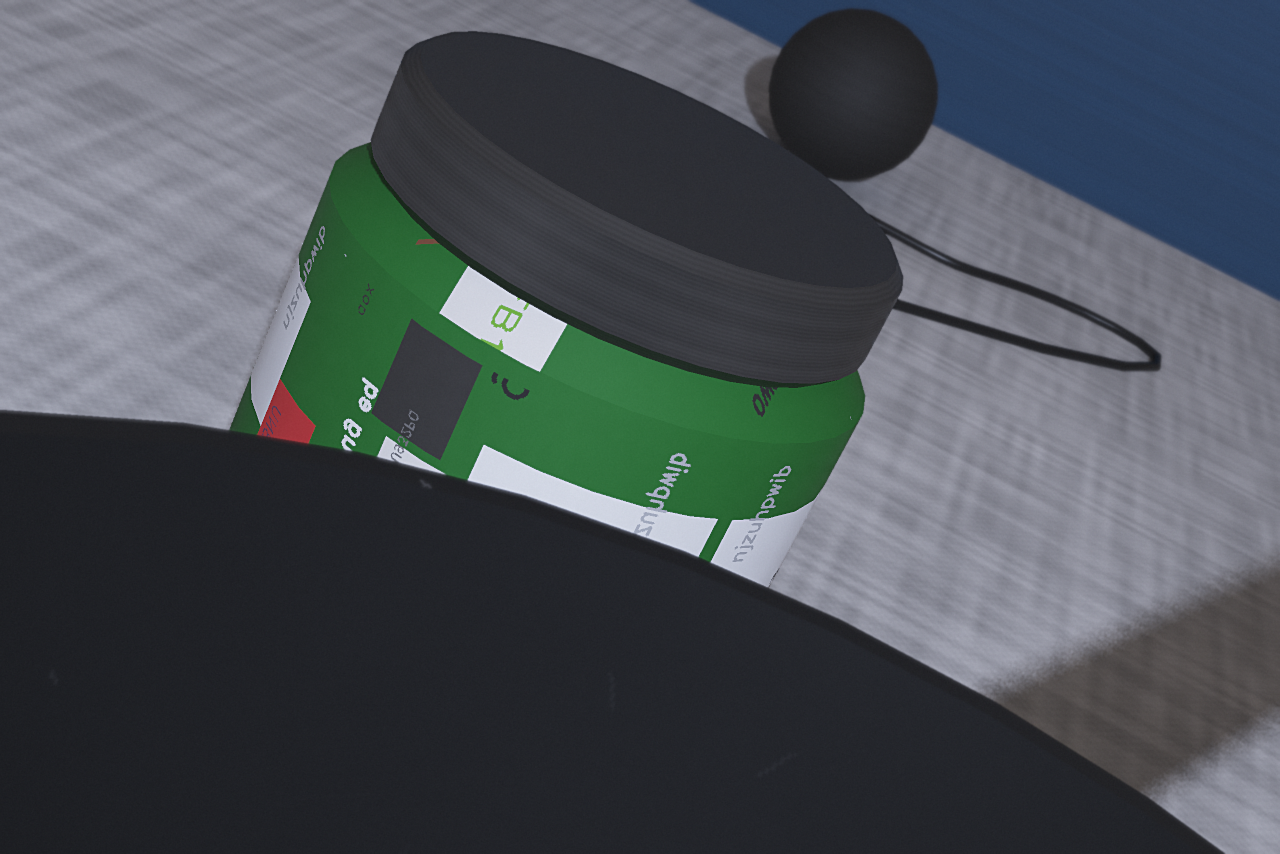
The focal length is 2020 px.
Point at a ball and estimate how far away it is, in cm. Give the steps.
Location: (853, 93)
Edges: (784, 45), (922, 140)
Size in pixels = sqrt((922 - 784)**2 + (140 - 45)**2) = 168 px
Real size ~ 5.5 cm
Depth = focal length * real size / size in pixels = 2020 * 5.5 / 168 = 66.1 cm
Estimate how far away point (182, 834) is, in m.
0.173
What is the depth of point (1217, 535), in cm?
53.9
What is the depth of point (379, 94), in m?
0.561
